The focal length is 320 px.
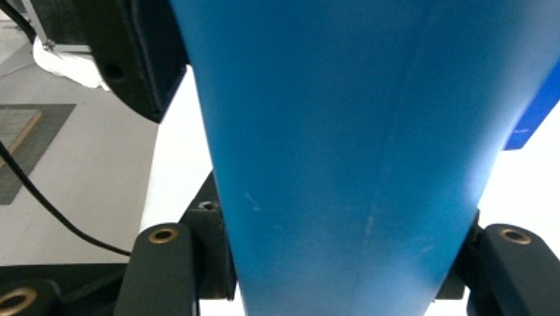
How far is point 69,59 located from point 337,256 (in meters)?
2.19

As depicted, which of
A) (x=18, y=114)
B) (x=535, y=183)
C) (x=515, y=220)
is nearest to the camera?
(x=515, y=220)

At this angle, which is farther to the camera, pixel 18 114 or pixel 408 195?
pixel 18 114

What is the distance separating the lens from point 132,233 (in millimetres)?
1040

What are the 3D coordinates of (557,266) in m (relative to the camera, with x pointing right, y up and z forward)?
(0.054, -0.021, 0.059)

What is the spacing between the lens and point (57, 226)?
1.06 metres

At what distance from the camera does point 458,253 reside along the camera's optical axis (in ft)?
0.26

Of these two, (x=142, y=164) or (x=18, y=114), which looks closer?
(x=142, y=164)

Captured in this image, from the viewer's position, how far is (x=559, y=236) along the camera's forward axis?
25.4cm

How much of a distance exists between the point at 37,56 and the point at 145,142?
3.532 feet

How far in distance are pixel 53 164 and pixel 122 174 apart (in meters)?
0.29

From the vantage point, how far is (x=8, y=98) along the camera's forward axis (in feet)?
5.31

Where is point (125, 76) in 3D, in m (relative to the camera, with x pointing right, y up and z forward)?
(-0.029, 0.016, 0.062)

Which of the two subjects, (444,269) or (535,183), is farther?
(535,183)

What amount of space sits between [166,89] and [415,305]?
0.08 m

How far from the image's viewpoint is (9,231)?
40.82 inches

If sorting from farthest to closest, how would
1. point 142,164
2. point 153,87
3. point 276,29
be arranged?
point 142,164, point 153,87, point 276,29

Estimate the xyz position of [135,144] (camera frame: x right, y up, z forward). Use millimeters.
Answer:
(-619, 59, 1382)

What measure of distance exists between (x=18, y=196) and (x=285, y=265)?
1.44m

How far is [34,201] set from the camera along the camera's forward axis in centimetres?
114.0

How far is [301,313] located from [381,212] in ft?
0.12

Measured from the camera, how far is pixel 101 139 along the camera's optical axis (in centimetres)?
140.1

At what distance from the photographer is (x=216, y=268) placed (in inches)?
3.04
